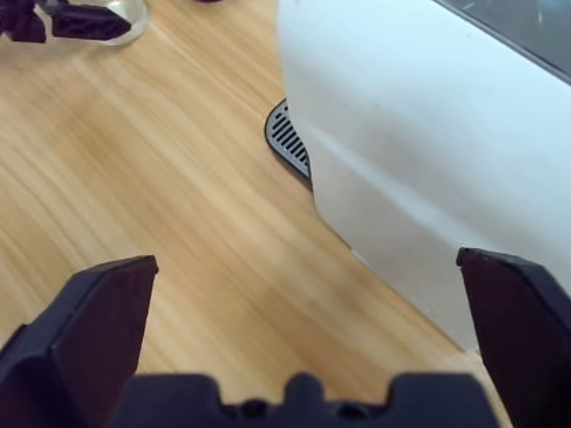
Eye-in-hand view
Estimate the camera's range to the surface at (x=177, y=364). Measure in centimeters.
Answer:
I'd say 32.4 centimeters.
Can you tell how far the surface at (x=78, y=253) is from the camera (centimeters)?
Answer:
It's about 37.7 centimeters away.
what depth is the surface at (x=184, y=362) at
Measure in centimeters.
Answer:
32.4 centimeters.
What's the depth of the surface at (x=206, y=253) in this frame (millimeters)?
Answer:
The depth is 363 millimeters.
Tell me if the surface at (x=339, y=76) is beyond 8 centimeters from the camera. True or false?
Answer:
true
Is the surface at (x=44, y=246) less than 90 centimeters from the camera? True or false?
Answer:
true
